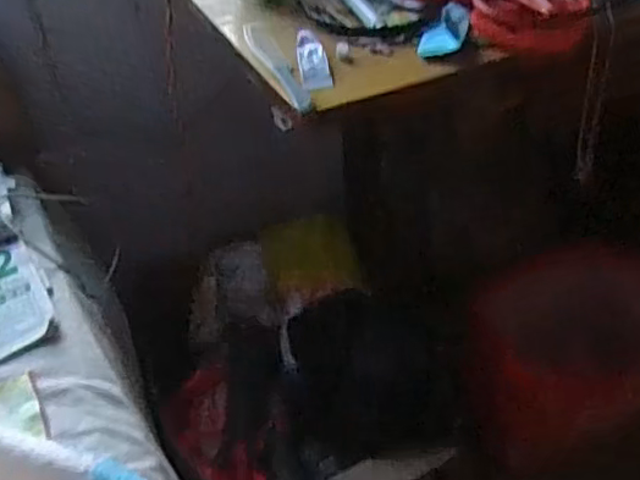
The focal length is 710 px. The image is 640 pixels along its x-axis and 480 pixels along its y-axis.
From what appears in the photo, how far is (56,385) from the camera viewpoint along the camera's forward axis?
64.3 centimetres

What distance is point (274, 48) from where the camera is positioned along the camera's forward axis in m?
0.64

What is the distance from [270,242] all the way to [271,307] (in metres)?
0.09

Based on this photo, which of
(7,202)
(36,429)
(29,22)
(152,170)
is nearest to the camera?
(36,429)

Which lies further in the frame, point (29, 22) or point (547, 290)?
point (547, 290)

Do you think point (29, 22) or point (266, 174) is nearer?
point (29, 22)

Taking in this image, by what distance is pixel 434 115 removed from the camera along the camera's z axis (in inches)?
39.10

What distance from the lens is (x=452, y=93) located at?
0.98m

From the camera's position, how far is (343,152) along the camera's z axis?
1022 millimetres

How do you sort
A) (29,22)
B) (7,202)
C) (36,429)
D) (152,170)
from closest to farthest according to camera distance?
(36,429)
(7,202)
(29,22)
(152,170)

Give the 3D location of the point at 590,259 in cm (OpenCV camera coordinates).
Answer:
(40.5, 2.9, 103.1)

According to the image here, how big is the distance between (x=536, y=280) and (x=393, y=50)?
542 millimetres

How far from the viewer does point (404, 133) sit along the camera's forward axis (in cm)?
99.2

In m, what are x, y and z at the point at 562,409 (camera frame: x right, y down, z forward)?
(0.358, 0.251, 1.019)

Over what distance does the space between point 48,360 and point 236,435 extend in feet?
1.19

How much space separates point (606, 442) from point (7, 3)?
3.239ft

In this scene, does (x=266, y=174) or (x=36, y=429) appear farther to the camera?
(x=266, y=174)

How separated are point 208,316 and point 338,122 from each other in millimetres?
336

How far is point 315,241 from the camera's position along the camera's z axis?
3.405 feet

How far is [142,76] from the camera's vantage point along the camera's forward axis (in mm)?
978

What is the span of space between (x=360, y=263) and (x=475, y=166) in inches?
8.59

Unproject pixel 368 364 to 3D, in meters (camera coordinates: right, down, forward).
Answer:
(0.070, 0.178, 1.010)

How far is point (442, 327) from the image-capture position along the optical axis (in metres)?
1.03
